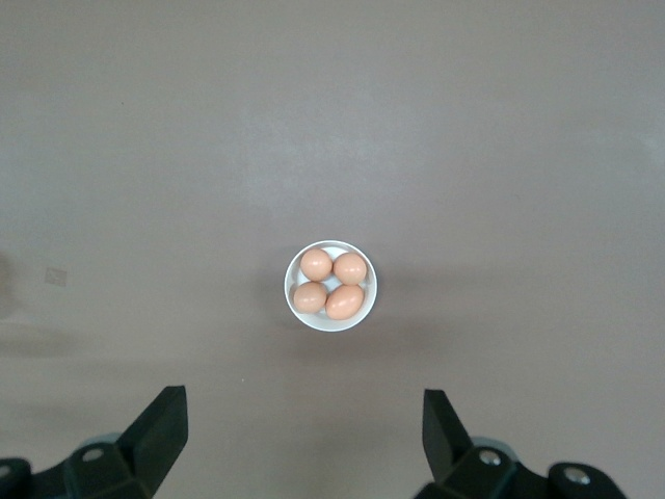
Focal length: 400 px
Q1. Kindly provide the distance between pixel (621, 472) and the bowl seen at (358, 317). Give it in cm.
A1. 45 centimetres.

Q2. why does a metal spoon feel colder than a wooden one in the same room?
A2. metal conducts heat away from your hand faster than wood does.

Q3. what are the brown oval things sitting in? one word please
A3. bowl

Q4. How far into the scene is the bowl seen at (358, 317), counting from the camera in cm?
A4. 53 centimetres.

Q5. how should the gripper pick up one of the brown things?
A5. gently, with a light grip

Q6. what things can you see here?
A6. eggs, a white bowl, black gripper fingers

Q7. Give me the range from the camera to pixel (289, 111). Give it in cm.
A7. 54 centimetres.

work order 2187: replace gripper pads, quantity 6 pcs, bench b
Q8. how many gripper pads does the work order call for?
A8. 6 pcs

